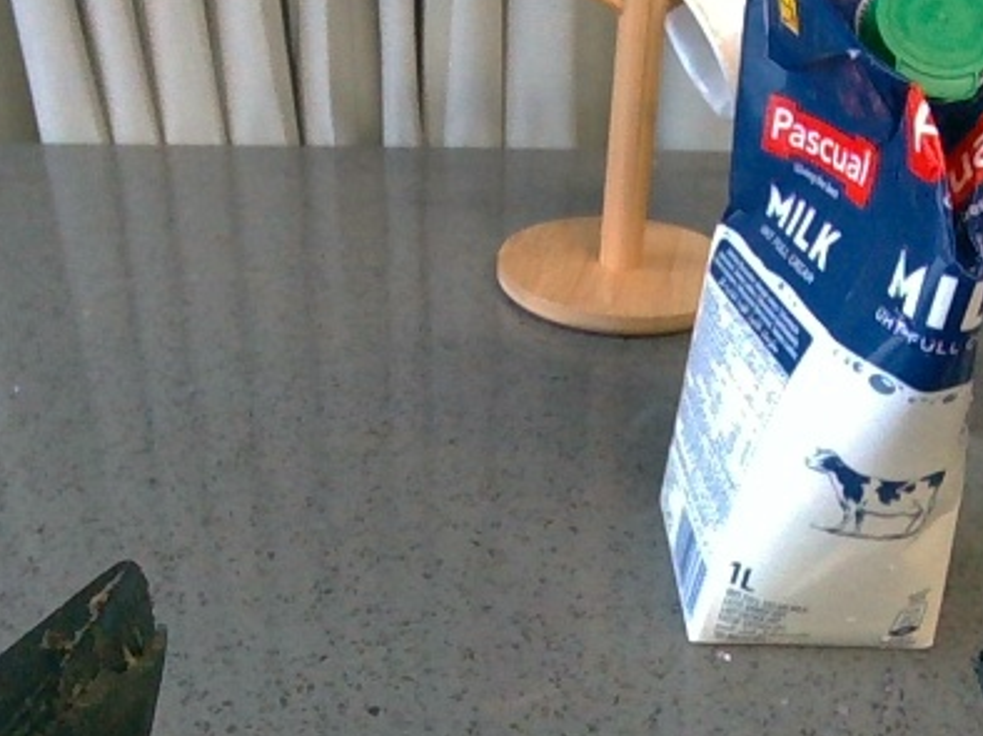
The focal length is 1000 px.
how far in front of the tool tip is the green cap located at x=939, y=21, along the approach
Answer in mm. roughly 154 mm
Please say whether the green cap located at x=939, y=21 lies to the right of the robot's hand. yes
